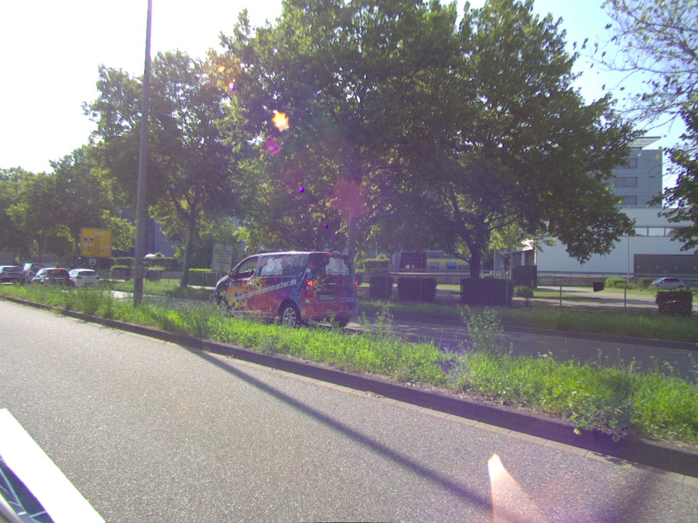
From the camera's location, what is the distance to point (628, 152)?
2144cm

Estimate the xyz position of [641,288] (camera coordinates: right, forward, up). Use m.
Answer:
(31.43, 46.69, -2.85)

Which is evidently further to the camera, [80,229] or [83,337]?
[80,229]

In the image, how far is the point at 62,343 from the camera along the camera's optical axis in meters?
8.40

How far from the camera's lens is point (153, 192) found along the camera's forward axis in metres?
25.3

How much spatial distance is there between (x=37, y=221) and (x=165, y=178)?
1029 inches

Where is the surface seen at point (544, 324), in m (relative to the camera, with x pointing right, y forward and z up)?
(5.19, 11.55, -1.64)

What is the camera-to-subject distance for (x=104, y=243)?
42218 millimetres

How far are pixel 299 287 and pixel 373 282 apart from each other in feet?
6.05

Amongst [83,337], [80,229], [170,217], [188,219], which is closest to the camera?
[83,337]

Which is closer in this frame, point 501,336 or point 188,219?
point 501,336

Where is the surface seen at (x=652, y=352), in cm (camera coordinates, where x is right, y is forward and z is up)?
(617, 885, -179)

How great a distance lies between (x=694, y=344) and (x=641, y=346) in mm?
1009

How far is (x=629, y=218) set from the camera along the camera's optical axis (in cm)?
2164

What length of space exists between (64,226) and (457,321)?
147 feet

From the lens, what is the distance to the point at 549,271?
64.7m

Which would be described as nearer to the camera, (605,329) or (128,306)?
(605,329)

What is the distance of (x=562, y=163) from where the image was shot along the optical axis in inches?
764

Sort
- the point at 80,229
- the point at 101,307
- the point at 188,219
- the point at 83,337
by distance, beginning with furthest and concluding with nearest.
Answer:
the point at 80,229
the point at 188,219
the point at 101,307
the point at 83,337

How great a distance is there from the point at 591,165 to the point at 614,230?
3.30 metres

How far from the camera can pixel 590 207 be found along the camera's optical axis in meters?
21.2

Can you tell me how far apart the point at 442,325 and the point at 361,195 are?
29.5ft

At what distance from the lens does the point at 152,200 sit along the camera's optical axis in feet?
78.0
